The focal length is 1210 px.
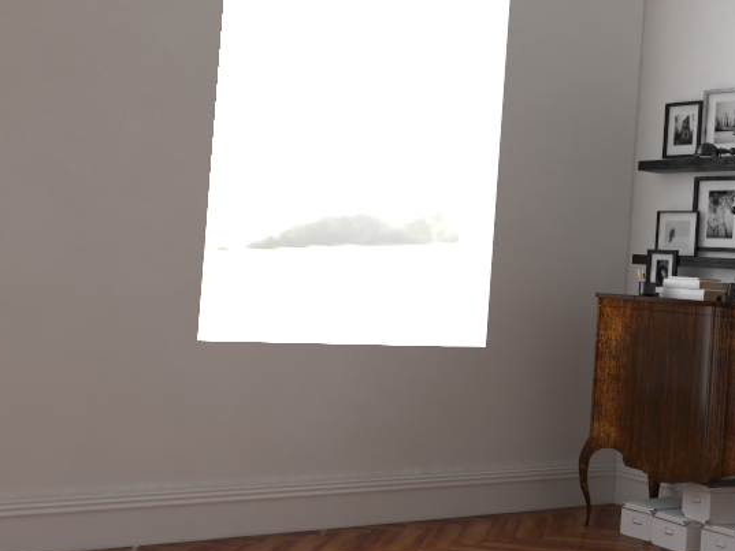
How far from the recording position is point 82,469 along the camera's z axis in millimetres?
5201

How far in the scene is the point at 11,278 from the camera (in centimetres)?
500

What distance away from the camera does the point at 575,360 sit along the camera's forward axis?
6.72 meters

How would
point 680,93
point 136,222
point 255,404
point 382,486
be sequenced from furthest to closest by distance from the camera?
point 680,93 → point 382,486 → point 255,404 → point 136,222

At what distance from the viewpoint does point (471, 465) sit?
20.8 ft

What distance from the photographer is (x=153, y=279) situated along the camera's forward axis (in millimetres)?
5333

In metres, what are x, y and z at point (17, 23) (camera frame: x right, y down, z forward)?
(-1.39, -1.00, 4.96)

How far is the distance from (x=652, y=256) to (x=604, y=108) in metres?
0.91

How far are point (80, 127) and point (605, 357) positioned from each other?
2791 millimetres

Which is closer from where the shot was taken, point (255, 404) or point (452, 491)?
point (255, 404)

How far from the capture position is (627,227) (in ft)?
22.6

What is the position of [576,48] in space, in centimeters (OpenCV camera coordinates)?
(116, -126, 662)

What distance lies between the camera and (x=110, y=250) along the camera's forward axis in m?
5.22

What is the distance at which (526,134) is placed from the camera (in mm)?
6447

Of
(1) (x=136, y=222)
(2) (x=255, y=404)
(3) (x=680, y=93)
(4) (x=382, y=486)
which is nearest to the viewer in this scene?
(1) (x=136, y=222)

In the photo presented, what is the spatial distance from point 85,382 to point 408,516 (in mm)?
1815

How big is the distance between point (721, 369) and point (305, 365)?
6.34 ft

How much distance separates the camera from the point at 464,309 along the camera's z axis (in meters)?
6.52

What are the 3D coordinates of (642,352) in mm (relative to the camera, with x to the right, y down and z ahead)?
(1341, 376, 5840)

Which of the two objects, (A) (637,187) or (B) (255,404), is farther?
(A) (637,187)

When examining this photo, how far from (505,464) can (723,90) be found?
232 cm

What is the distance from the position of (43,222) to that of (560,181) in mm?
2835

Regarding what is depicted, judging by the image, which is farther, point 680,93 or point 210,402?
point 680,93
